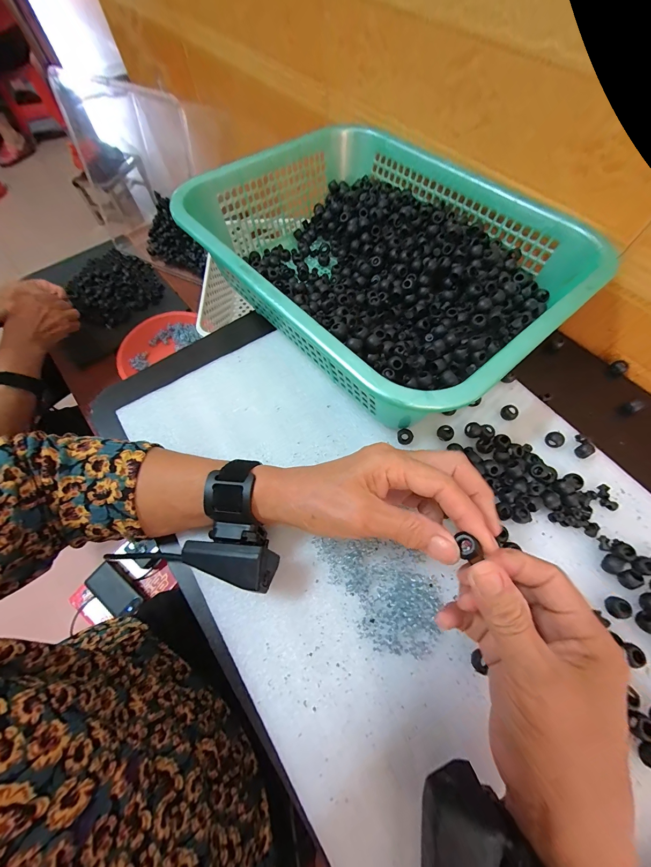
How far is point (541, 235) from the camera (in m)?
0.303
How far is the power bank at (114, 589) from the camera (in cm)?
79.6
